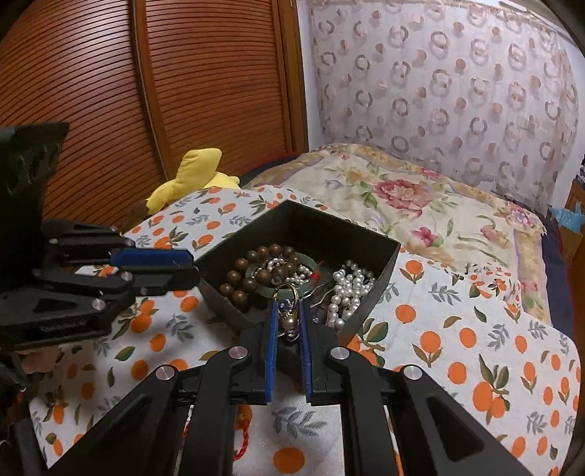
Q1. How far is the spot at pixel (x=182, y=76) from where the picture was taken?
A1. Approx. 2 feet

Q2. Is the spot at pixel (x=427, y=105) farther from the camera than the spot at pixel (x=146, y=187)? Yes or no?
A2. Yes

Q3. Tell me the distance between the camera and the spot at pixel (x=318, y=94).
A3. Approx. 6 feet

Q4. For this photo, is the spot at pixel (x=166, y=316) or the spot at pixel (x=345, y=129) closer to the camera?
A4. The spot at pixel (x=166, y=316)

